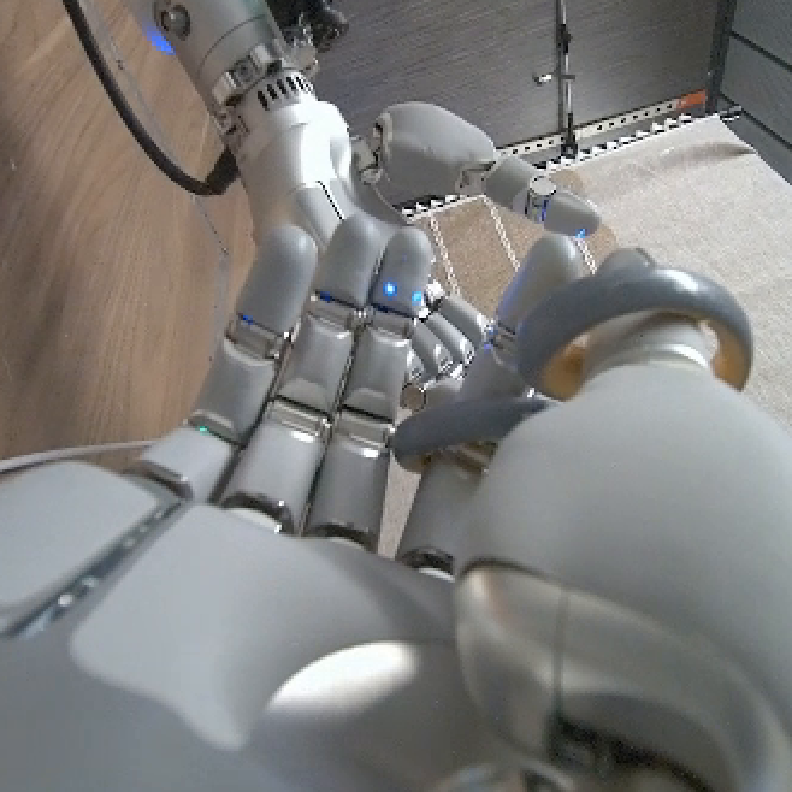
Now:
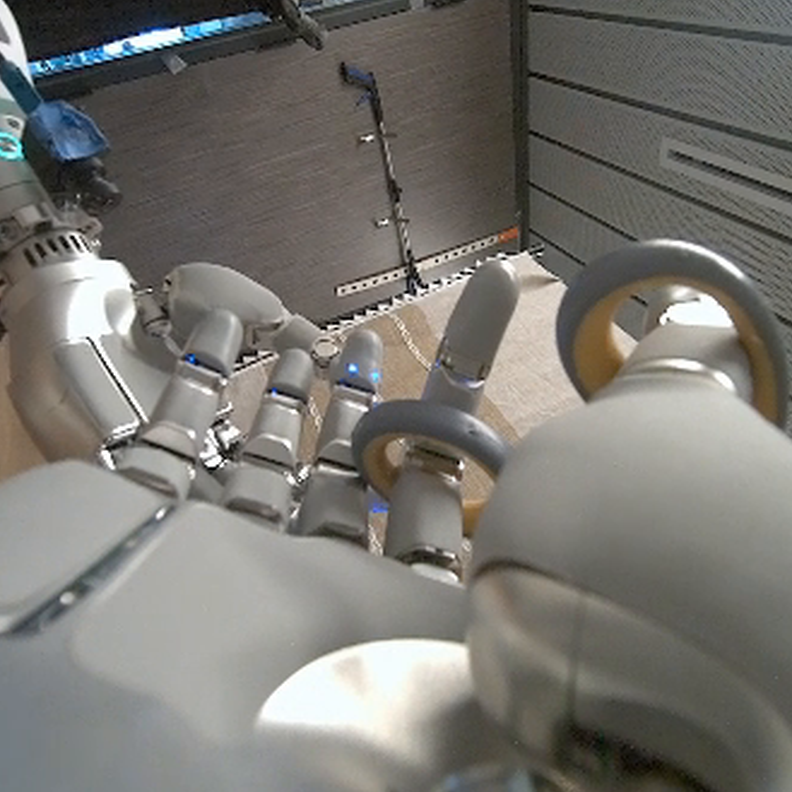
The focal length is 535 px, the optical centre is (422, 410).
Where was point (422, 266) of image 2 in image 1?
[582, 133]
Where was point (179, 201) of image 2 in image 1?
[335, 45]
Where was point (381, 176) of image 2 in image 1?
[551, 20]
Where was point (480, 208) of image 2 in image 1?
[664, 63]
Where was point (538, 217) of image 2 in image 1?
[733, 78]
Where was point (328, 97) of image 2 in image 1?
out of view
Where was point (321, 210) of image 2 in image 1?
[478, 60]
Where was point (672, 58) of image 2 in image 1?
out of view
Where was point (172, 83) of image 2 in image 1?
out of view
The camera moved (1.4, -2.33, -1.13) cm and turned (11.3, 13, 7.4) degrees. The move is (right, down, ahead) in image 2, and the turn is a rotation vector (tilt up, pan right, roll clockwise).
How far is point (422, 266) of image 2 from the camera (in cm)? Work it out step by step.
In image 1: (582, 133)
Lens distortion: small, but non-square pixels can throw off triangulation
Depth by eye ≈ 236.7 cm
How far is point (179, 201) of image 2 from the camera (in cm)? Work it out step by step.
In image 1: (335, 45)
Lens distortion: small, but non-square pixels can throw off triangulation
Depth by eye ≈ 180.1 cm
